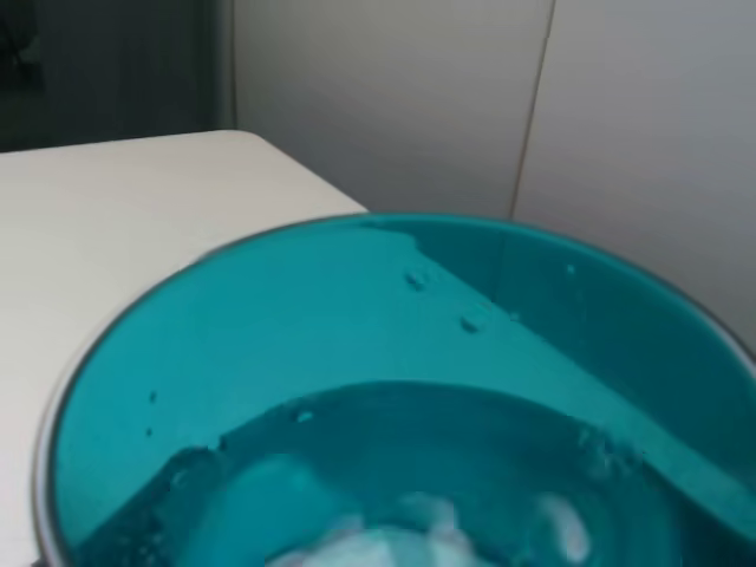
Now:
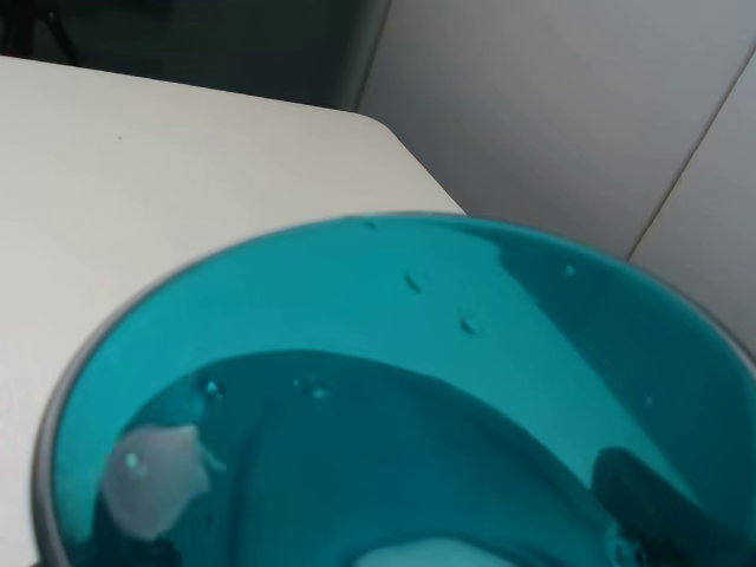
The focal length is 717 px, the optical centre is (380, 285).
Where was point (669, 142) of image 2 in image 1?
[518, 76]
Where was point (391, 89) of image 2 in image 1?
[263, 97]
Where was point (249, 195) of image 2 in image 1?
[122, 238]
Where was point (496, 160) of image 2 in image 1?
[375, 137]
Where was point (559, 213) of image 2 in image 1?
[445, 172]
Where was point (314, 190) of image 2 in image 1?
[190, 216]
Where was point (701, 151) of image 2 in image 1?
[547, 77]
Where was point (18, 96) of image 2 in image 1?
out of view
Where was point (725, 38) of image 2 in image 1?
out of view
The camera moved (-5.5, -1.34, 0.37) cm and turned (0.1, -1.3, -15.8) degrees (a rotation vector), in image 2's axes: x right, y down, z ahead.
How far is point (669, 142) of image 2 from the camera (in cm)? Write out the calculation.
In image 1: (518, 76)
Lens distortion: small
Corrected for the turn = (518, 76) rotated by (-0.1, 1.3, 15.8) degrees = (587, 124)
Shift in x = 587 − 669 = -82 px
Pixels from centre = 587 − 380 = 207 px
Depth = (focal length × move right − pixels from centre × move ahead) / shift = (717 × (-5.5) − 207 × 0.37) / (-82) = (-3943.5 − 76.59) / (-82) = -4020.09 / (-82) = 49.0 cm
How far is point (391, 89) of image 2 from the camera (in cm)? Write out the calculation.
In image 1: (263, 97)
Lens distortion: small
Corrected for the turn = (263, 97) rotated by (-0.1, 1.3, 15.8) degrees = (335, 76)
Shift in x = 335 − 391 = -56 px
Pixels from centre = 335 − 380 = -45 px
Depth = (focal length × move right − pixels from centre × move ahead) / shift = (717 × (-5.5) − (-45) × 0.37) / (-56) = (-3943.5 − (-16.65)) / (-56) = -3926.85 / (-56) = 70.1 cm
